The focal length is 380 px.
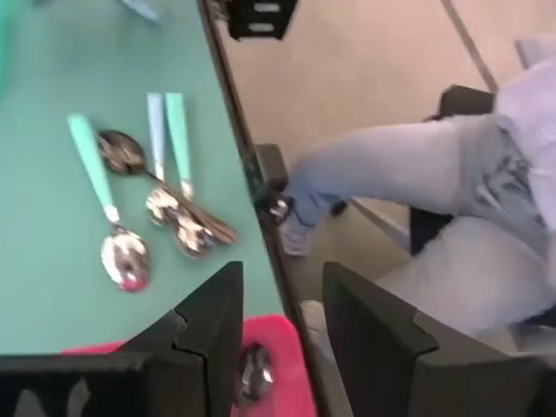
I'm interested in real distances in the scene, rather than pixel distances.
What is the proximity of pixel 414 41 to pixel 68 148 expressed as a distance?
1.972 metres

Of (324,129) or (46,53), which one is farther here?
(324,129)

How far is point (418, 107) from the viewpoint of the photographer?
1751mm

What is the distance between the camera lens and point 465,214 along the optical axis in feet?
2.515

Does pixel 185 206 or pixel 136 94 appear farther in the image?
pixel 136 94

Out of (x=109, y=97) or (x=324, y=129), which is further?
(x=324, y=129)

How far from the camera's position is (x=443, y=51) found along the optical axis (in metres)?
1.973

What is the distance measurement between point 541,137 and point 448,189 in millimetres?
204

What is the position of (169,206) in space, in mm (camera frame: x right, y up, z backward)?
(-105, 2, -354)

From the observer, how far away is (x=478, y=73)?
6.529ft

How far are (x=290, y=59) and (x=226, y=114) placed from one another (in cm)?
131.1

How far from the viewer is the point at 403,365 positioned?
63mm

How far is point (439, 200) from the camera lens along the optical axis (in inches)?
31.05

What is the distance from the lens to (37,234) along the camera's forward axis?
0.318 meters

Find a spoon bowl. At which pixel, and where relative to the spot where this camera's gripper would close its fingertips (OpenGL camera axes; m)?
(255, 370), offset (-0.021, -0.113, -0.196)

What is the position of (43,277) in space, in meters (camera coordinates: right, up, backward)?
(-0.202, -0.059, -0.306)

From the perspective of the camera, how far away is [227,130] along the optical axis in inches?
16.64

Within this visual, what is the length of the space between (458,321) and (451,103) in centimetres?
55.6
